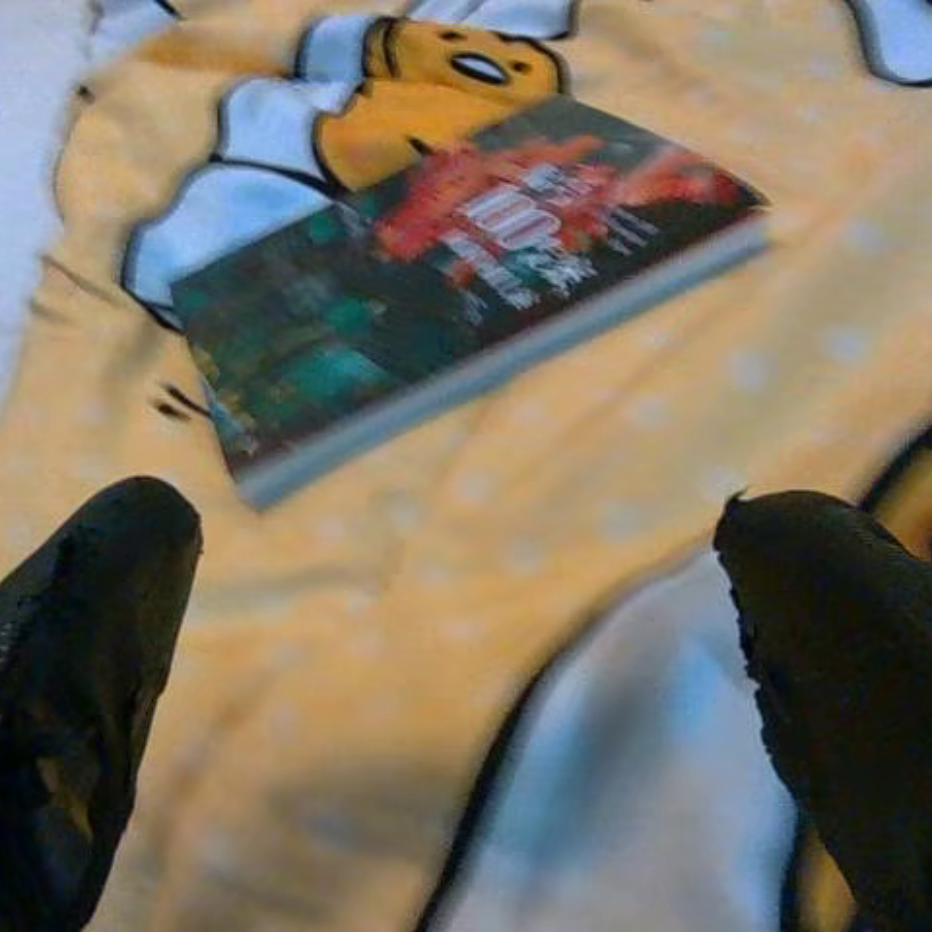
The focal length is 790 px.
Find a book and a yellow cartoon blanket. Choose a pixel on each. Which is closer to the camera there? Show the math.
Book: at (525, 237), depth: about 28.2 cm
Yellow cartoon blanket: at (387, 626), depth: about 19.4 cm
Compare the depths: 19.4 < 28.2
Answer: yellow cartoon blanket
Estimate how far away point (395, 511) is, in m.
0.23
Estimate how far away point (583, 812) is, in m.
0.15
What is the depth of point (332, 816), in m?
0.17
